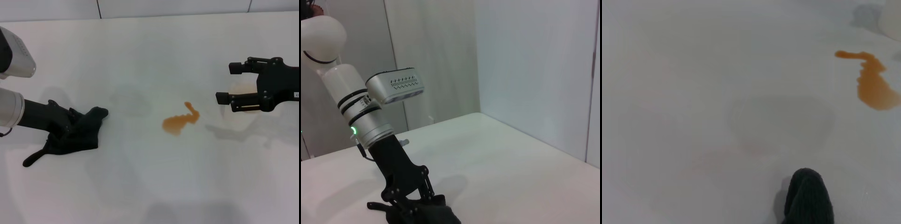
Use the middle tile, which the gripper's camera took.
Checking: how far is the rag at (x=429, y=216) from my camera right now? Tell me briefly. About 16.7 inches.
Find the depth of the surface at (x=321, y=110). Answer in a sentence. It's roughly 71.0 inches from the lens.
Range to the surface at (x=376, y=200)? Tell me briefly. Close to 20.6 inches.
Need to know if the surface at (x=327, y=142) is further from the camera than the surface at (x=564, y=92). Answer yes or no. yes
